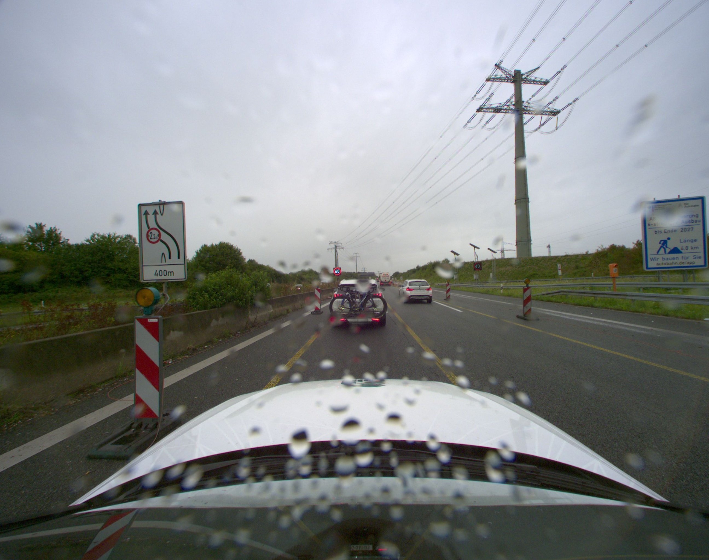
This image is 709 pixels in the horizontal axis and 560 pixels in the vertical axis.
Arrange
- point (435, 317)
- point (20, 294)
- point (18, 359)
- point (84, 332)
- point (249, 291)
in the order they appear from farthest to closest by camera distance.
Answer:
point (20, 294)
point (435, 317)
point (249, 291)
point (84, 332)
point (18, 359)

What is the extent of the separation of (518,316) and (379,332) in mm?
6101

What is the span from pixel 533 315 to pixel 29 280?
200ft

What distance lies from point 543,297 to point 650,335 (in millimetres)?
11307

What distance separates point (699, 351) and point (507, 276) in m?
60.9

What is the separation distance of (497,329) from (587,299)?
10.4m

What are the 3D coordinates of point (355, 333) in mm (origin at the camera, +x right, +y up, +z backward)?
(-121, -1515, -7416)

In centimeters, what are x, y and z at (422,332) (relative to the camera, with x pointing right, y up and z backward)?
(179, -150, -749)

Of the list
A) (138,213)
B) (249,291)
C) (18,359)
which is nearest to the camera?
(18,359)

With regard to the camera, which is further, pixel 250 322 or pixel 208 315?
pixel 250 322

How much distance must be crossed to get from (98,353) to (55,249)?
217ft

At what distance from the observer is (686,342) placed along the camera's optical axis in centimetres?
586

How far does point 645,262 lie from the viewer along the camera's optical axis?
16.2 metres

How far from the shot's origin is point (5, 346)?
3.40 m

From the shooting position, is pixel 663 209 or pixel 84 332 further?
pixel 663 209

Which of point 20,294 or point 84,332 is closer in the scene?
point 84,332

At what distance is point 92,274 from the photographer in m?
45.1

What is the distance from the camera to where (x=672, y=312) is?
9.95 metres

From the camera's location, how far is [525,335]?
22.7ft

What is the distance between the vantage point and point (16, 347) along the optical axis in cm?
325

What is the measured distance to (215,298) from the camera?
7554mm

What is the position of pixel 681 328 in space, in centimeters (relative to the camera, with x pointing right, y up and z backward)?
(901, -139, -742)

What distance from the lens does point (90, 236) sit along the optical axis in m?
48.3
